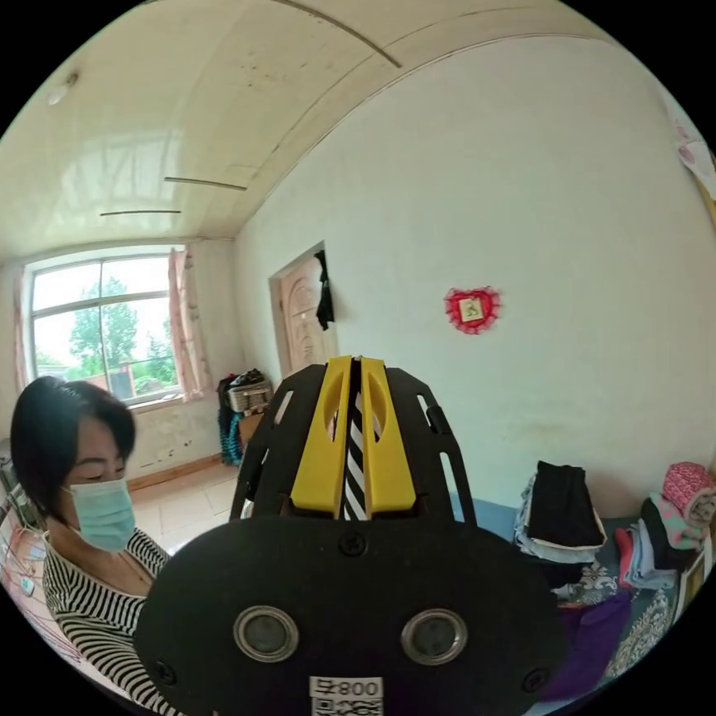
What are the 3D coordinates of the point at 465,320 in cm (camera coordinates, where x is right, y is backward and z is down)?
(59.9, -121.6, -21.3)

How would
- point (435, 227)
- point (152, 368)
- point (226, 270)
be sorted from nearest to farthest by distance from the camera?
point (435, 227) < point (152, 368) < point (226, 270)

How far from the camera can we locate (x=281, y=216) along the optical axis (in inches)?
89.03

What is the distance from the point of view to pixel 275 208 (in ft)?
7.662

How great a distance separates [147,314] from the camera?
2.638 m

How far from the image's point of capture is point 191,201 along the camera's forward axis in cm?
200.1

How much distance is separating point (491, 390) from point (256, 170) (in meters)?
2.883

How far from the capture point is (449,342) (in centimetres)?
130.2

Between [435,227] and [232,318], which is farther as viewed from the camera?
[232,318]

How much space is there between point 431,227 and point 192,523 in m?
3.388

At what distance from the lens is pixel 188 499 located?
2.106 meters

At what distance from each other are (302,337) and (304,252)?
0.876 meters

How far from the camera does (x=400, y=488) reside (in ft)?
0.202

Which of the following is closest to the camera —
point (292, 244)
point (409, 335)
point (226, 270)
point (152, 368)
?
point (409, 335)

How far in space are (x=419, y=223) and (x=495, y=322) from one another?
0.743 meters

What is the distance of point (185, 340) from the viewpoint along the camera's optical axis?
2.831 meters

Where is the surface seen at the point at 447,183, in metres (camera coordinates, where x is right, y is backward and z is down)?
(0.525, -1.097, -1.021)

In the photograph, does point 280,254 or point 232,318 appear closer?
point 280,254

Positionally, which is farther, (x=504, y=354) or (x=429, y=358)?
(x=429, y=358)

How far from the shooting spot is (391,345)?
5.197 feet

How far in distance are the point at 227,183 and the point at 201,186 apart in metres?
0.308

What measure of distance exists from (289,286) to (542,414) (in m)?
2.575

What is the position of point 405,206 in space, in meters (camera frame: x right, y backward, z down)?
(0.308, -1.308, -0.965)
